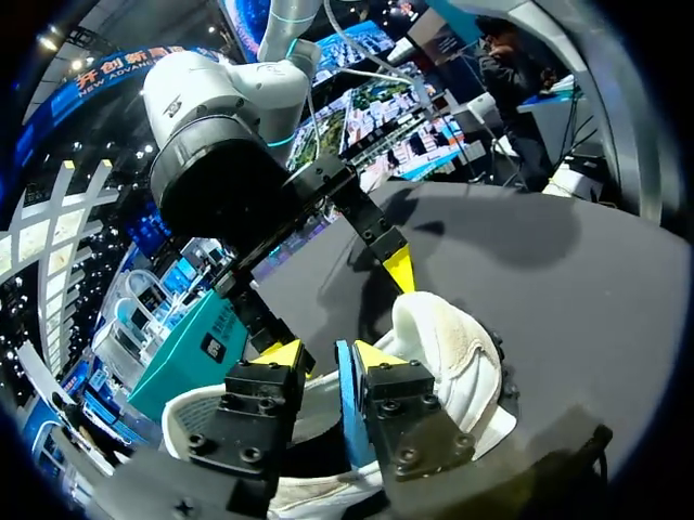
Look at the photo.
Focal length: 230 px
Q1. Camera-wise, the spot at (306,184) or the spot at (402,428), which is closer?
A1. spot at (402,428)

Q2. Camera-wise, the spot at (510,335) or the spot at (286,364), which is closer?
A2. spot at (286,364)

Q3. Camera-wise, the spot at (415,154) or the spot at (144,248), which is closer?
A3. spot at (415,154)

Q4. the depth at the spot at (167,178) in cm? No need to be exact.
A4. 8

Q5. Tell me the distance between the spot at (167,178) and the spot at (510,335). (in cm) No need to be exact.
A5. 25

